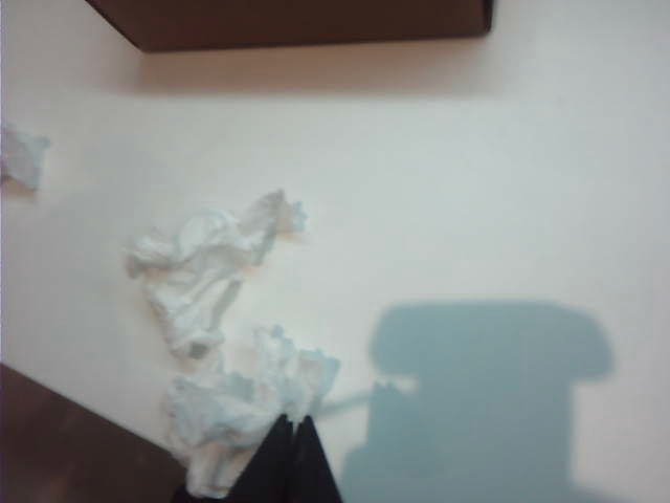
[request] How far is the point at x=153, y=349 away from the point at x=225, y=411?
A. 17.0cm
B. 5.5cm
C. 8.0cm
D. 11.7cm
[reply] C.
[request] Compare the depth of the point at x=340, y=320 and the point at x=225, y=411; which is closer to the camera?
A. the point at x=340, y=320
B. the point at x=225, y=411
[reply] B.
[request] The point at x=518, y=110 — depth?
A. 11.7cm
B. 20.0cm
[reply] B.
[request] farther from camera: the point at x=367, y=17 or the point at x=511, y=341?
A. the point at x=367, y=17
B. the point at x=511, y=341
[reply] A.
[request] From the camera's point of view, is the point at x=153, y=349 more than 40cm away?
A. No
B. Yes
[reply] A.
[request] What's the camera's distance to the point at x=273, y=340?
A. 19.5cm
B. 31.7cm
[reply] A.
